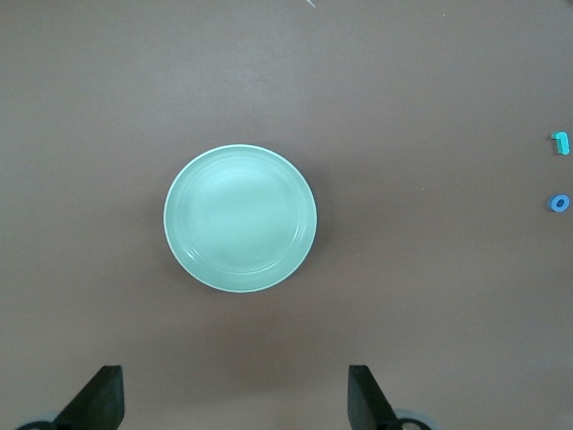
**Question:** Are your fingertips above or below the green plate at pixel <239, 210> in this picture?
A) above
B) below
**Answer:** B

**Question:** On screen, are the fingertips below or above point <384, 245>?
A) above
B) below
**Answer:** B

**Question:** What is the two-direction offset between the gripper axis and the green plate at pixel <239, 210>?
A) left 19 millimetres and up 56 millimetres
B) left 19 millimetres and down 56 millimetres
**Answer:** A

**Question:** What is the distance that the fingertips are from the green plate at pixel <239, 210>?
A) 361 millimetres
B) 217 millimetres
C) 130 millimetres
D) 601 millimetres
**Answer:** A

